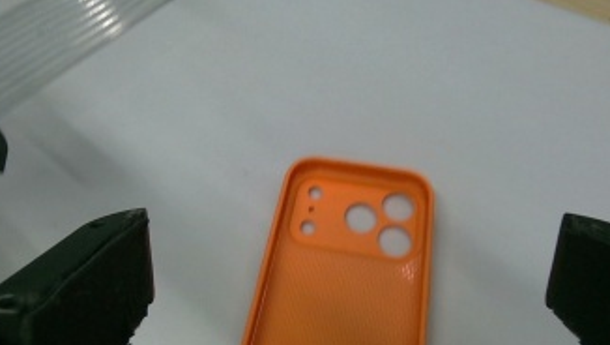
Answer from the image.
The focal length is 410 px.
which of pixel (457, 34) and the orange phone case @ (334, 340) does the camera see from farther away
pixel (457, 34)
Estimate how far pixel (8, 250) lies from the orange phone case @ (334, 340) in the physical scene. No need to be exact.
about 17 centimeters
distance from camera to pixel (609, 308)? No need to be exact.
about 7 centimeters
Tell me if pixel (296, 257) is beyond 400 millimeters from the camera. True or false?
false
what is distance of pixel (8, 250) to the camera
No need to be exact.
about 21 centimeters
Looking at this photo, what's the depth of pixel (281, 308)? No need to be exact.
about 18 centimeters
